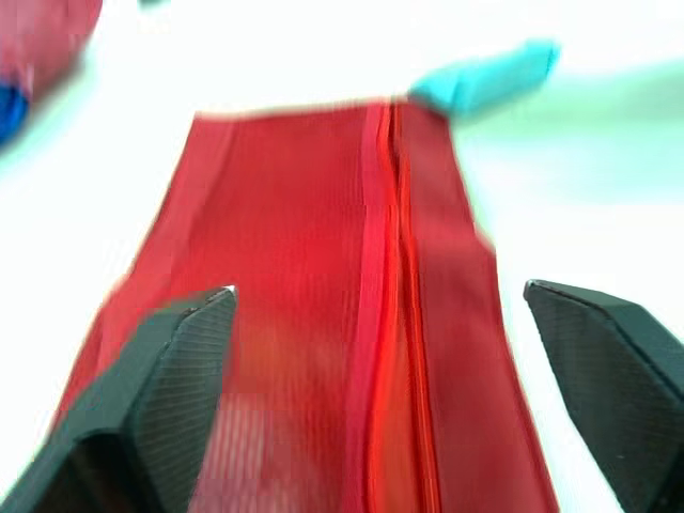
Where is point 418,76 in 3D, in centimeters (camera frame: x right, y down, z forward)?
(5.3, -13.0, 30.0)

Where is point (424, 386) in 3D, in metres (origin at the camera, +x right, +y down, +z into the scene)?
(0.027, 0.044, 0.142)

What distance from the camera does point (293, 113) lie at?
29.3cm

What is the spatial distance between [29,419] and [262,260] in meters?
0.112

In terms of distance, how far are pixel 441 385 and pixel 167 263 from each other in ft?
0.480

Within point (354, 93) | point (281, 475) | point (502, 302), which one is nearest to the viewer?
point (281, 475)

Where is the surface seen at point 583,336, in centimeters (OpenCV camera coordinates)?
(4.5, 1.5, 7.9)

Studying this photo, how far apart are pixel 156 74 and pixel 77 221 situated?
0.706 feet

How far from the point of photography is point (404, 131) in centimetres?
25.1

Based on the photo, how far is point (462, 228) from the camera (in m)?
0.191

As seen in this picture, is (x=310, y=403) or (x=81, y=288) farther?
(x=81, y=288)

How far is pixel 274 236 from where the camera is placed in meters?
0.209

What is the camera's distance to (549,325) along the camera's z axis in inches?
3.68

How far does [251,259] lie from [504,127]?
16.3cm

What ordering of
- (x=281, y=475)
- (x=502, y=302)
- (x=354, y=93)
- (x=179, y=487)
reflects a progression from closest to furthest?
(x=179, y=487)
(x=281, y=475)
(x=502, y=302)
(x=354, y=93)

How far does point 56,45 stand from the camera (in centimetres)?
39.7

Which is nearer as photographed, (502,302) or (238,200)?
(502,302)

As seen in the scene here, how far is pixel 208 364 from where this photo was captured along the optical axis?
0.268ft

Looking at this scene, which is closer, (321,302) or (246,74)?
(321,302)

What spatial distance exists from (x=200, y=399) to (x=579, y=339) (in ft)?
0.237

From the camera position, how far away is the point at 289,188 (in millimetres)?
235

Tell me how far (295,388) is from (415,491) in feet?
0.164

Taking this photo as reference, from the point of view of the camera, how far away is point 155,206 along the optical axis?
249 mm
